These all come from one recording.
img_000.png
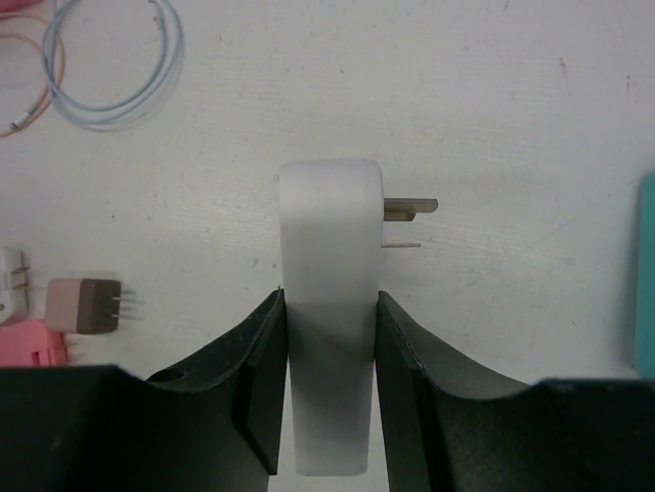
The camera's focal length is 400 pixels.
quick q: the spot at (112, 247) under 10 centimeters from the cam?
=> No
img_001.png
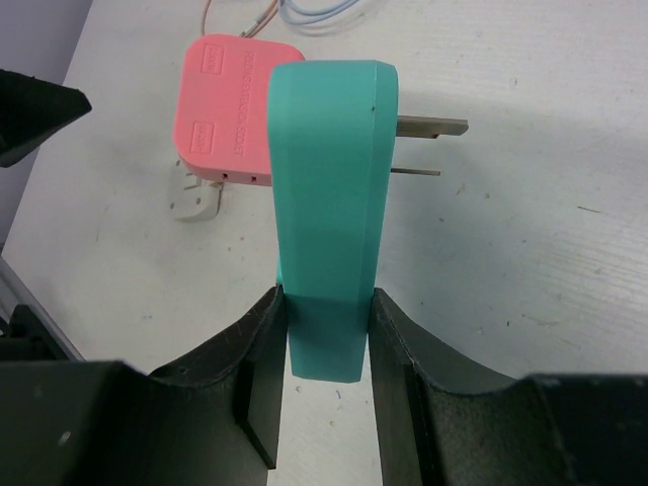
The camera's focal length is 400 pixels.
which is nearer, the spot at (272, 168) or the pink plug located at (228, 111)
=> spot at (272, 168)
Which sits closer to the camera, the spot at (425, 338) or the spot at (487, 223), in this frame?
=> spot at (425, 338)
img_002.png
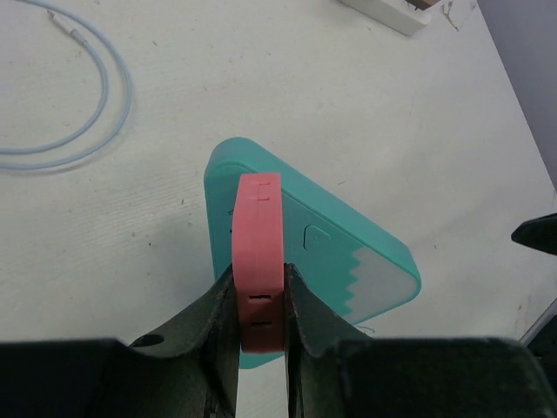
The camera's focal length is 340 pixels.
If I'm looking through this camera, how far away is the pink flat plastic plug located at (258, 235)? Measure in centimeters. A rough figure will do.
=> 11
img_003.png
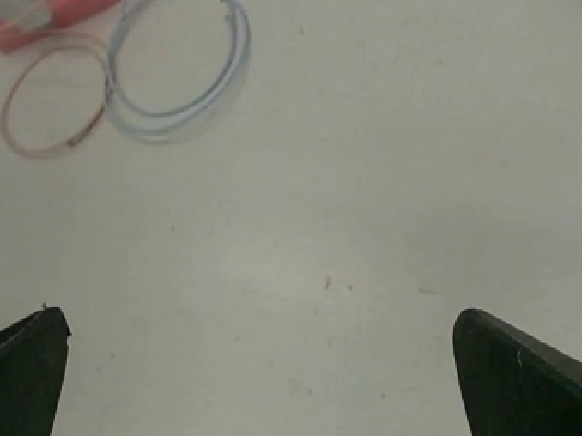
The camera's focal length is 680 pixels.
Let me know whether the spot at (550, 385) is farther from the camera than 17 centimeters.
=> No
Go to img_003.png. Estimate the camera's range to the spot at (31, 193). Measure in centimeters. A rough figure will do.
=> 56
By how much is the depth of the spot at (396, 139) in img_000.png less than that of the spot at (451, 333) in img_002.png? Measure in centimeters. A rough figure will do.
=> 9
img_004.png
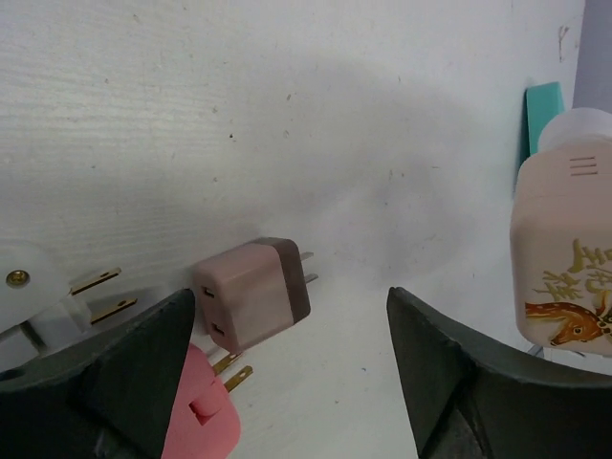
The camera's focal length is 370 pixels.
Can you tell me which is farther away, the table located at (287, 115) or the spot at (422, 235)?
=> spot at (422, 235)
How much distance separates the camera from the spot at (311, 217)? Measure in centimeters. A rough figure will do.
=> 21
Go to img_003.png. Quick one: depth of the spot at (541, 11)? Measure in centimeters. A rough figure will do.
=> 42
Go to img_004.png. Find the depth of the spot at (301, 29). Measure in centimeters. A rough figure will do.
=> 19
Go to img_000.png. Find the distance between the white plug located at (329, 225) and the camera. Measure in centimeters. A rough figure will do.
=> 10
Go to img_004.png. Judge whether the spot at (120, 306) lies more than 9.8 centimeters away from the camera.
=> Yes
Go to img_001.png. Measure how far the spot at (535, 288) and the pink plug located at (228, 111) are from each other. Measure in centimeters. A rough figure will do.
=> 16
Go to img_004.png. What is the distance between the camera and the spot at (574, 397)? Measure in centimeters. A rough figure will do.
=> 5
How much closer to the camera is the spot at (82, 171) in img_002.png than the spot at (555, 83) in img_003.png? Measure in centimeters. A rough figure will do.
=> 16
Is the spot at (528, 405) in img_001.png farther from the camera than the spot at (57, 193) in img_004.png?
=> No
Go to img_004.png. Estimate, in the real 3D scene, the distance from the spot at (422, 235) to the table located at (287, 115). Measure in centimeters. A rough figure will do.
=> 16
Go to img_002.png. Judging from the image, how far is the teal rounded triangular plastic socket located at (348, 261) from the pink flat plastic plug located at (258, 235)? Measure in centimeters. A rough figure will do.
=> 8
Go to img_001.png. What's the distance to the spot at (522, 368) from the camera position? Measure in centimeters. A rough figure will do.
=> 19
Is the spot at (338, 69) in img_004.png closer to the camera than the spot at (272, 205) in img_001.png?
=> Yes
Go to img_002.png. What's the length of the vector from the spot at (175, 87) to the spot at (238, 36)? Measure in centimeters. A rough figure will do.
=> 9
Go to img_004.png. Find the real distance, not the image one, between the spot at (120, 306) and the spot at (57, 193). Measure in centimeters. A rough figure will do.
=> 5
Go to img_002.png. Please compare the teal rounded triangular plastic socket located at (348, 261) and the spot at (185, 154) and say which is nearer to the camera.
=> teal rounded triangular plastic socket located at (348, 261)
